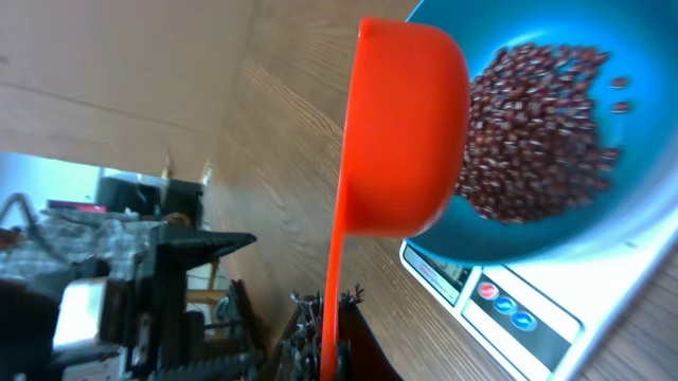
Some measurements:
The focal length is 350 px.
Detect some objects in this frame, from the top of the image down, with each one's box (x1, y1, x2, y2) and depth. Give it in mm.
- blue bowl: [408, 0, 678, 265], 168 mm
- brown bean: [610, 77, 628, 89], 173 mm
- brown bean: [611, 102, 630, 113], 171 mm
- white digital kitchen scale: [399, 210, 678, 380], 209 mm

